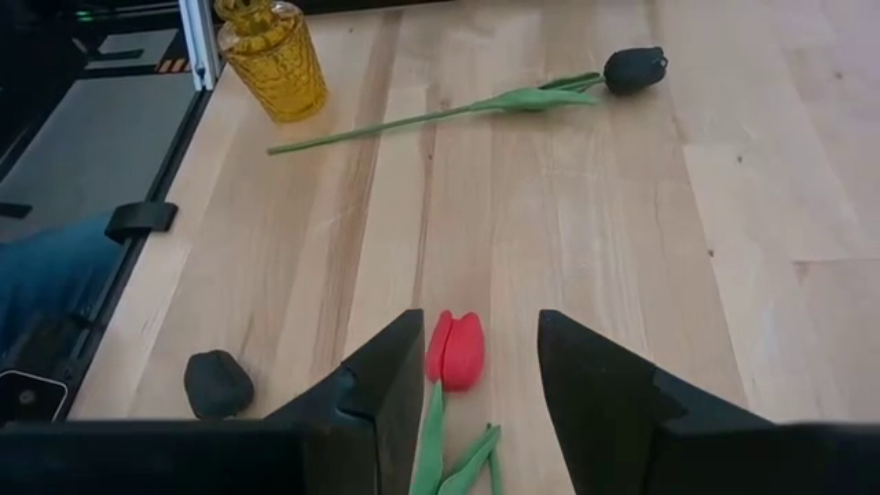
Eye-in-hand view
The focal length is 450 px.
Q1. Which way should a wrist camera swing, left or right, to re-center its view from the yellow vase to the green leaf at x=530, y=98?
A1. right

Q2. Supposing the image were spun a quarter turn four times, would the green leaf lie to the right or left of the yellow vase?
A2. right

